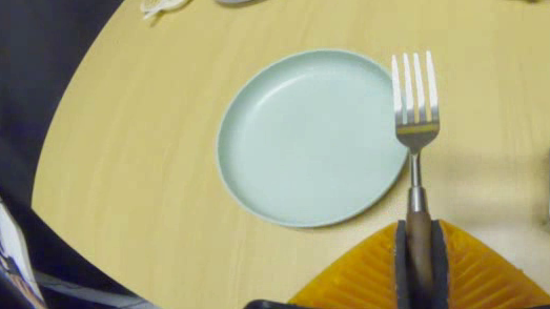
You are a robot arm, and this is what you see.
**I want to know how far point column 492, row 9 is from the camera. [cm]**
Approximately 30.6 cm.

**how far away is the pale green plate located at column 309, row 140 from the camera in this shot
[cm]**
34.2 cm or so.

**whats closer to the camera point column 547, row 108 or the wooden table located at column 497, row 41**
Should be point column 547, row 108.

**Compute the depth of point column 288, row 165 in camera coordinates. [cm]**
The depth is 33.9 cm.

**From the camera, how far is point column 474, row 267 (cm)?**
About 9.5 cm from the camera.

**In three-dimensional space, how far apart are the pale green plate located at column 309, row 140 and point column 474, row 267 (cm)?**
It comes to 25.7 cm.

